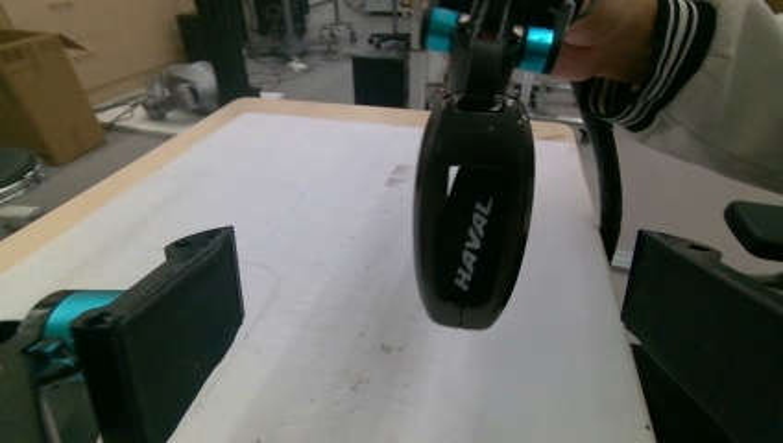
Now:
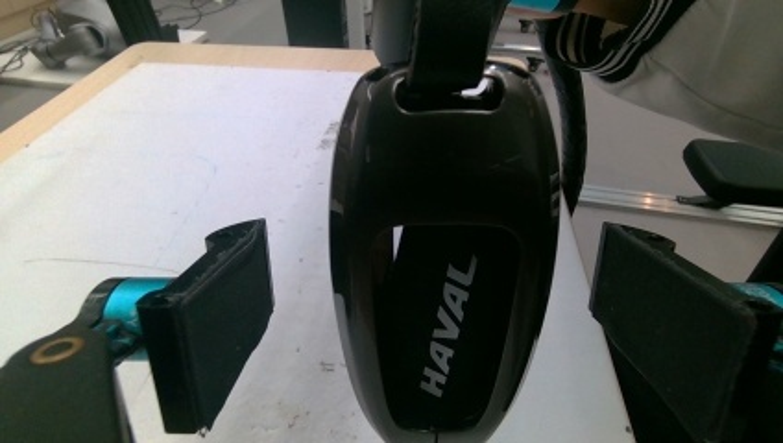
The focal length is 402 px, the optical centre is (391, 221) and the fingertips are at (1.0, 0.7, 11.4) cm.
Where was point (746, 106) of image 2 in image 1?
[755, 155]
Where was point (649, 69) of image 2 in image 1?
[665, 122]
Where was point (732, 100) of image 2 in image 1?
[741, 150]
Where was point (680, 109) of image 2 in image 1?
[697, 157]
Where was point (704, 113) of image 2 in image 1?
[717, 160]
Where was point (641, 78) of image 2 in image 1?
[660, 129]
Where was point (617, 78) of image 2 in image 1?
[639, 128]
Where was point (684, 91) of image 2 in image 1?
[696, 140]
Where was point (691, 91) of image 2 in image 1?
[702, 140]
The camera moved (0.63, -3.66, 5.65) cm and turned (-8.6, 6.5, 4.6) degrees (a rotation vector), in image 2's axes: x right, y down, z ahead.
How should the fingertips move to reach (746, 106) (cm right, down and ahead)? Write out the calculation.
Match in image 1: (755, 155)
Lens distortion: small
Without the rotation = (755, 155) rotated by (8.6, -6.5, -4.6) degrees = (683, 74)
Shift in x = 683 − 746 = -63 px
Pixels from centre = 683 − 391 = 292 px
Depth = (focal length × move right − pixels from centre × move ahead) / shift = (402 × 0.63 − 292 × 5.65) / (-63) = (253.26 − 1649.8) / (-63) = -1396.54 / (-63) = 22.2 cm
Right of the camera ≈ 19.8 cm
Down from the camera ≈ -6.4 cm
From the fingertips = (right, down, depth) − fingertips = (19.8, -6.4, 22.2) − (1.0, 0.7, 11.4) = (18.8, -7.1, 10.8) cm
Would the fingertips close on that exact spot? no
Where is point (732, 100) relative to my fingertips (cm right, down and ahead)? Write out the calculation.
Match in image 1: (741, 150)
Lens distortion: small
Without the rotation = (741, 150) rotated by (8.6, -6.5, -4.6) degrees = (671, 69)
Shift in x = 671 − 732 = -61 px
Pixels from centre = 671 − 391 = 280 px
Depth = (focal length × move right − pixels from centre × move ahead) / shift = (402 × 0.63 − 280 × 5.65) / (-61) = (253.26 − 1582) / (-61) = -1328.74 / (-61) = 21.8 cm
Right of the camera ≈ 18.7 cm
Down from the camera ≈ -6.6 cm
From the fingertips = (right, down, depth) − fingertips = (18.7, -6.6, 21.8) − (1.0, 0.7, 11.4) = (17.7, -7.3, 10.4) cm
Would the fingertips close on that exact spot? no
